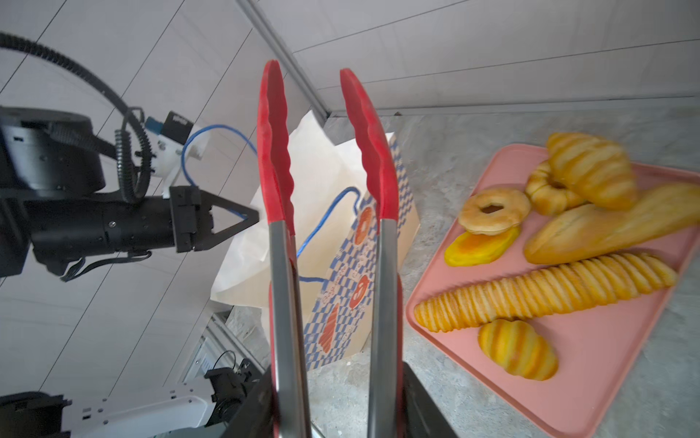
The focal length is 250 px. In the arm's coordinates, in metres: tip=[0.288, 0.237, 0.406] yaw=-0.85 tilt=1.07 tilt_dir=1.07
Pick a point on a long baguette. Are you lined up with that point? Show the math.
Long baguette: pixel (574, 286)
Spot straight below the gripper: (470, 380)
Error right in the picture ≈ 0.159 m
Error up in the picture ≈ 0.107 m
Picture right, in the arm's axes = (cos(yaw), sin(yaw)) = (cos(-0.85), sin(-0.85)) = (0.660, -0.751)
Picture up, in the arm's axes = (-sin(yaw), cos(yaw)) = (0.751, 0.660)
Move = error right × picture right + error up × picture up = 0.159 × (0.660, -0.751) + 0.107 × (0.751, 0.660) = (0.185, -0.049) m
New position = tip + move = (0.288, 0.237) + (0.185, -0.049) = (0.473, 0.188) m
Distance to move = √(0.185² + (-0.049)²) = 0.191 m
Lined up (within 0.02 m)? 0.191 ≥ 0.02, so no
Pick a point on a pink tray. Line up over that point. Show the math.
Pink tray: pixel (596, 338)
Spot straight below the gripper: (470, 380)
Error right in the picture ≈ 0.166 m
Error up in the picture ≈ 0.048 m
Picture right, in the arm's axes = (cos(yaw), sin(yaw)) = (cos(-0.85), sin(-0.85)) = (0.660, -0.751)
Picture up, in the arm's axes = (-sin(yaw), cos(yaw)) = (0.751, 0.660)
Move = error right × picture right + error up × picture up = 0.166 × (0.660, -0.751) + 0.048 × (0.751, 0.660) = (0.146, -0.093) m
New position = tip + move = (0.288, 0.237) + (0.146, -0.093) = (0.434, 0.144) m
Distance to move = √(0.146² + (-0.093)²) = 0.173 m
Lined up before moving (within 0.02 m)? 0.173 ≥ 0.02, so no
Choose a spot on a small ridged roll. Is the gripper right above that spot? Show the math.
Small ridged roll: pixel (511, 344)
Spot straight below the gripper: (470, 380)
Error right in the picture ≈ 0.067 m
Error up in the picture ≈ 0.040 m
Picture right, in the arm's axes = (cos(yaw), sin(yaw)) = (cos(-0.85), sin(-0.85)) = (0.660, -0.751)
Picture up, in the arm's axes = (-sin(yaw), cos(yaw)) = (0.751, 0.660)
Move = error right × picture right + error up × picture up = 0.067 × (0.660, -0.751) + 0.040 × (0.751, 0.660) = (0.074, -0.024) m
New position = tip + move = (0.288, 0.237) + (0.074, -0.024) = (0.362, 0.213) m
Distance to move = √(0.074² + (-0.024)²) = 0.078 m
Lined up (within 0.02 m)? 0.078 ≥ 0.02, so no
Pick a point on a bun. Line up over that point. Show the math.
Bun: pixel (589, 161)
Spot straight below the gripper: (470, 380)
Error right in the picture ≈ 0.209 m
Error up in the picture ≈ 0.236 m
Picture right, in the arm's axes = (cos(yaw), sin(yaw)) = (cos(-0.85), sin(-0.85)) = (0.660, -0.751)
Picture up, in the arm's axes = (-sin(yaw), cos(yaw)) = (0.751, 0.660)
Move = error right × picture right + error up × picture up = 0.209 × (0.660, -0.751) + 0.236 × (0.751, 0.660) = (0.315, -0.001) m
New position = tip + move = (0.288, 0.237) + (0.315, -0.001) = (0.603, 0.236) m
Distance to move = √(0.315² + (-0.001)²) = 0.315 m
Lined up before moving (within 0.02 m)? 0.315 ≥ 0.02, so no
